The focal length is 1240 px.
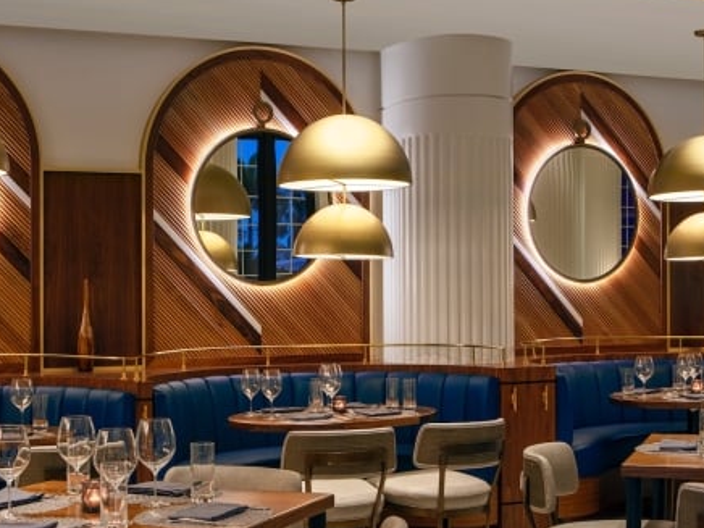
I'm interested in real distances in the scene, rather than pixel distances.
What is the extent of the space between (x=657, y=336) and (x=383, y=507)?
13.7ft

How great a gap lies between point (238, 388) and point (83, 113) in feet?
6.95

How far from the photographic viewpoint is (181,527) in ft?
10.2

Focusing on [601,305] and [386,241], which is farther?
[601,305]

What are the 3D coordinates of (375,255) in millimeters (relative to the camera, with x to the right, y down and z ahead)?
(121, -41, 6392)

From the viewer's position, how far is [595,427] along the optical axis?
8102 mm

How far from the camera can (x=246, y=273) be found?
8369 mm

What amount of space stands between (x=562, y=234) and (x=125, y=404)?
4.22 metres

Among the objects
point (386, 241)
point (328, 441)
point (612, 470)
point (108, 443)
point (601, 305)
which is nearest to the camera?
point (108, 443)

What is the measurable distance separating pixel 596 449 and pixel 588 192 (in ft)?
8.34

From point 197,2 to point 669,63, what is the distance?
144 inches

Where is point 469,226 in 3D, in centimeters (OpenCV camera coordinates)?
(77, -24, 813)

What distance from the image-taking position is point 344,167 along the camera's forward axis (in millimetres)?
5223

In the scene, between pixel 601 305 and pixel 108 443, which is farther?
pixel 601 305

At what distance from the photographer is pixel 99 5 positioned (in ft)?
23.2

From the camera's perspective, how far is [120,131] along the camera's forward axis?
8007 millimetres

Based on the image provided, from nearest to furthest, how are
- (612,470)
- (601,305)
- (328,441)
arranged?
(328,441) → (612,470) → (601,305)

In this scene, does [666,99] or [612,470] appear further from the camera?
[666,99]

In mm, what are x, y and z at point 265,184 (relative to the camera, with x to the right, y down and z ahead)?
(-583, -534, 8435)

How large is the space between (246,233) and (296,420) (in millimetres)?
2594

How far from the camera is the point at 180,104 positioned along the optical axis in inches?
321

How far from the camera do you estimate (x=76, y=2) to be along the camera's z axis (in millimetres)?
6990

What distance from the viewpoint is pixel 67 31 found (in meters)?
7.90
